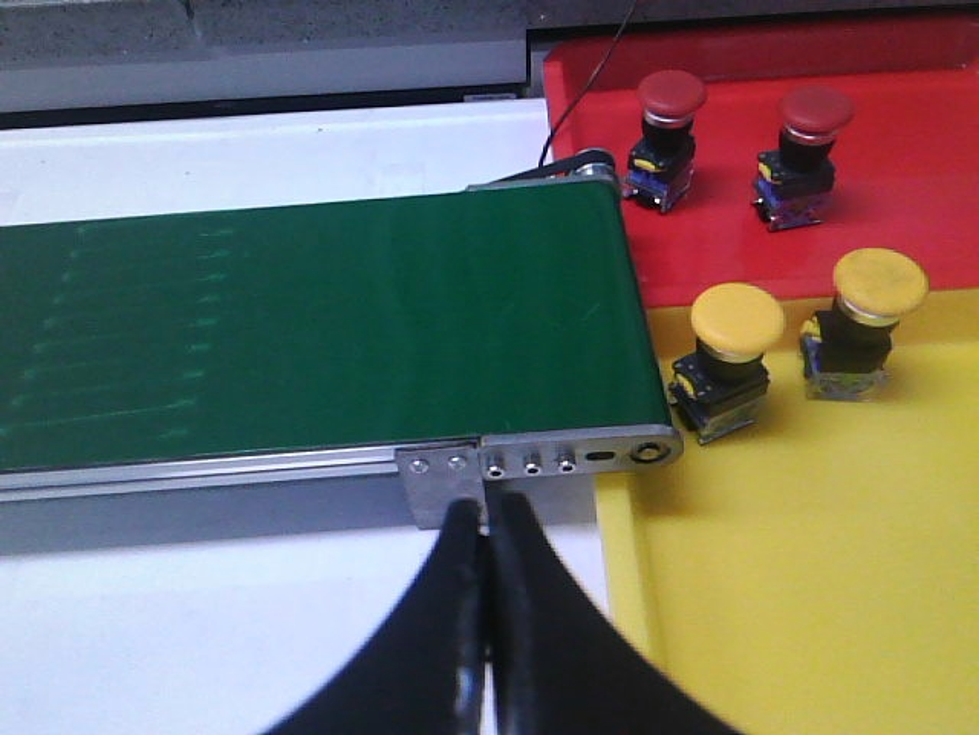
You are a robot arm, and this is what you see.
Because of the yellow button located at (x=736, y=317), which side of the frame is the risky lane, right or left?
right
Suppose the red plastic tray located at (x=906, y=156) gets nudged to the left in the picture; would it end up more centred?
yes
